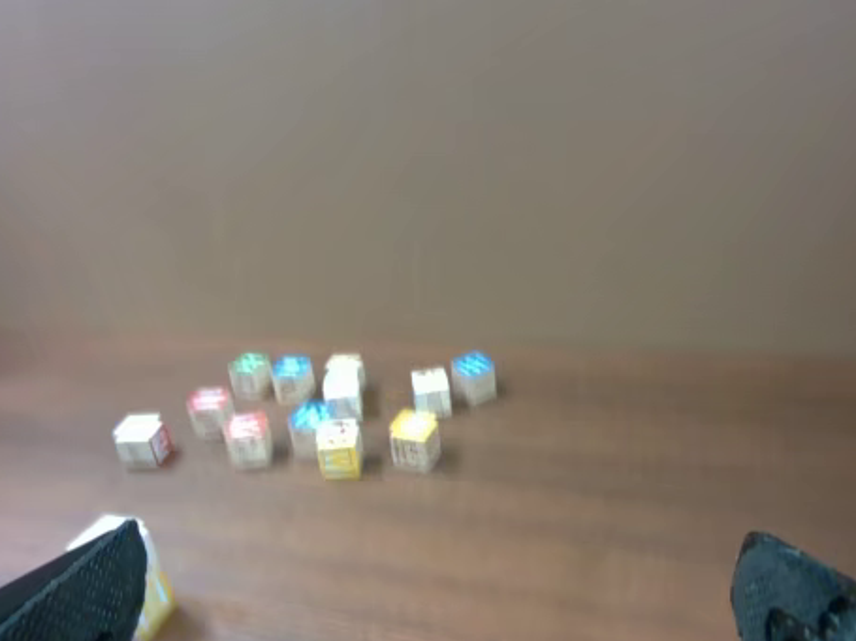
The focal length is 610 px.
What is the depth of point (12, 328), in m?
0.873
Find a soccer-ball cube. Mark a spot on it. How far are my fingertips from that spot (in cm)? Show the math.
Where the fingertips would meet: at (438, 560), depth ≈ 9.5 cm
Soccer-ball cube: at (414, 425), depth ≈ 47.4 cm
Ahead = object depth - fingertip depth = 47.4 - 9.5 = 37.9 cm
Right of the fingertips ≈ -1.9 cm
Down from the fingertips ≈ 3.4 cm
Straight-line distance = √(ahead² + right² + down²) = √(37.9² + (-1.9)² + 3.4²) = 38.1 cm
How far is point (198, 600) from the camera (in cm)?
36.9
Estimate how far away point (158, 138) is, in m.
0.673
